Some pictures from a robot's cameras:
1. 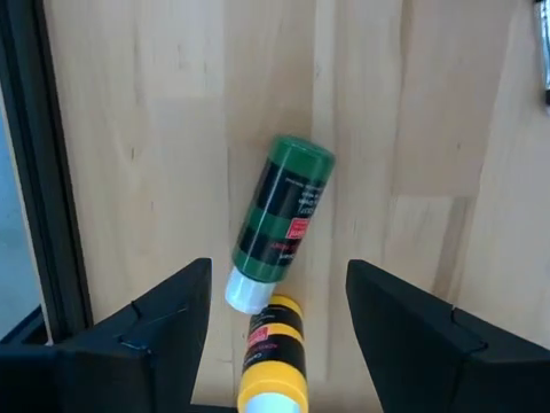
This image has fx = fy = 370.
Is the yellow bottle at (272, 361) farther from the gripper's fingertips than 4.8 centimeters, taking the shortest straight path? yes
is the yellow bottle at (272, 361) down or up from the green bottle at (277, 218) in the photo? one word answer down
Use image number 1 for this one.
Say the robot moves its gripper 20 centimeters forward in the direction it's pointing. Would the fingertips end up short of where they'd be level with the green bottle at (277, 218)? no
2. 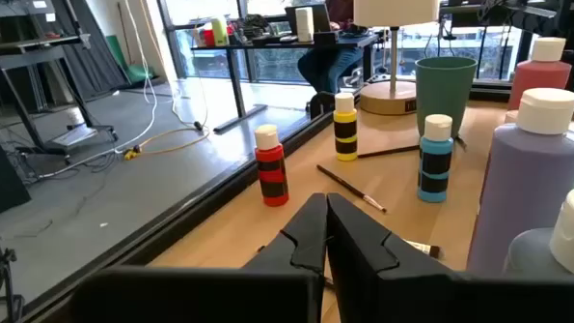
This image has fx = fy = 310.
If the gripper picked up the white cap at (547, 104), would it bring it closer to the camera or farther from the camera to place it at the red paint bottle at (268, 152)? farther
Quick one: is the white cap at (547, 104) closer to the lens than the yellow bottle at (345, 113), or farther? closer
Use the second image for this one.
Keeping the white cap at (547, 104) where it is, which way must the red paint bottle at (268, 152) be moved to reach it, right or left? right
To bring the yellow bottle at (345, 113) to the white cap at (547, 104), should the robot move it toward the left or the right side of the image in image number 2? right
